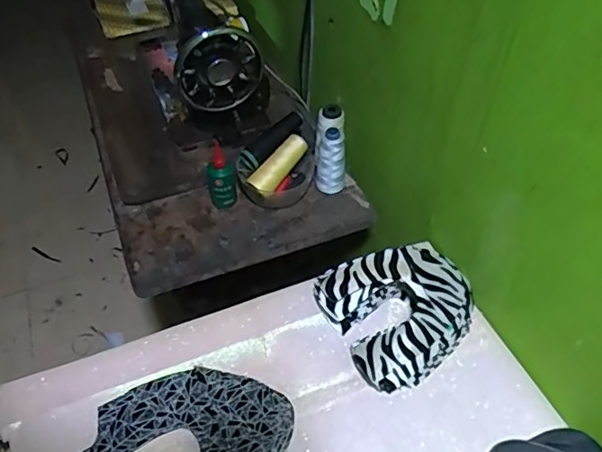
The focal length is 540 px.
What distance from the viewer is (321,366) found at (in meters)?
0.68

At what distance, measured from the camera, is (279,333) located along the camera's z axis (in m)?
0.70

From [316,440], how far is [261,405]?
0.248 ft

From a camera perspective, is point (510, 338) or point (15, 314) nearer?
point (510, 338)

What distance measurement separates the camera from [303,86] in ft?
3.54

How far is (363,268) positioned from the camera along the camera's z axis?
70.2 centimetres

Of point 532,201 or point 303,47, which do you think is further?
point 303,47

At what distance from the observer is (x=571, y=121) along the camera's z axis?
0.50 metres

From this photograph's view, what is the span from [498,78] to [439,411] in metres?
0.38

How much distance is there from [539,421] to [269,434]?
30.7 centimetres

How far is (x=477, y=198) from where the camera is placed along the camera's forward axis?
0.69m

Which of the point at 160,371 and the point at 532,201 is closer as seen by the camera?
the point at 532,201

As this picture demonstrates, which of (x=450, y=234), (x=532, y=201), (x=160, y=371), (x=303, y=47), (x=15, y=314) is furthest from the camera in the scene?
(x=15, y=314)

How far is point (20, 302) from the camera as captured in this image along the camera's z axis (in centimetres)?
164.6

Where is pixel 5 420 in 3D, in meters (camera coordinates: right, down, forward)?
(-0.353, 0.232, 0.618)

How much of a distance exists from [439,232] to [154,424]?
473 mm

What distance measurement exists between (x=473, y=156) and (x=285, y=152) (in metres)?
0.30

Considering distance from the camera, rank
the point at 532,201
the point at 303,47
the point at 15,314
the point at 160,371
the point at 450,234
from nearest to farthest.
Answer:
the point at 532,201
the point at 160,371
the point at 450,234
the point at 303,47
the point at 15,314

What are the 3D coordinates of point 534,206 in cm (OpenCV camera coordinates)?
(25.1, -2.1, 59.6)

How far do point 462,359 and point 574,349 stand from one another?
13.1 cm

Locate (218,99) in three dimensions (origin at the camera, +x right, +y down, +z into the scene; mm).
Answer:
(-136, -207, 869)

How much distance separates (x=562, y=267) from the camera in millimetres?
579

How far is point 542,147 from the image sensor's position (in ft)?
1.81
